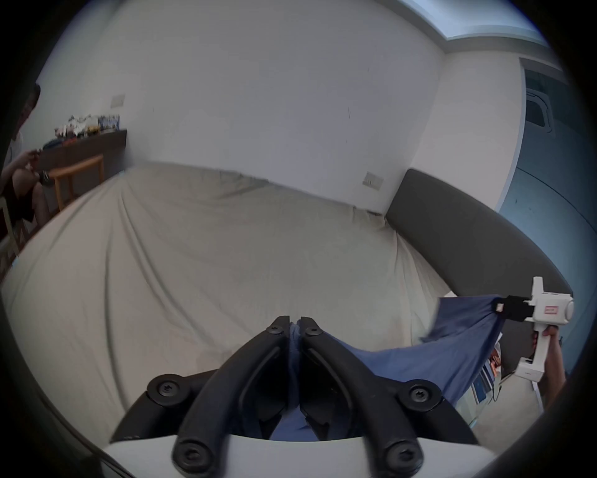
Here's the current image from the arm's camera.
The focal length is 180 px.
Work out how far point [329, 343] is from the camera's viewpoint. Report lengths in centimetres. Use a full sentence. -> Point [329, 343] has a depth from the camera of 7.5 centimetres.
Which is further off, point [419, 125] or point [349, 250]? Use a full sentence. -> Of point [419, 125] and point [349, 250], the one farther from the camera is point [419, 125].
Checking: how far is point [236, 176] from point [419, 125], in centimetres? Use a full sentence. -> distance from point [236, 176] to point [419, 125] is roughly 151.9 centimetres
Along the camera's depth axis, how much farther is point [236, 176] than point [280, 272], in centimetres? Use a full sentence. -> Point [236, 176] sits deeper in the scene than point [280, 272], by 58.2 centimetres.
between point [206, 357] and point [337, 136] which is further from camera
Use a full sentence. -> Comparing point [206, 357] with point [337, 136], the object at greater depth is point [337, 136].
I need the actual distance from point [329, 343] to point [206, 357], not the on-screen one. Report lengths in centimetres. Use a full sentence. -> The 3D distance between point [329, 343] and point [206, 357] comes to 29.2 centimetres.
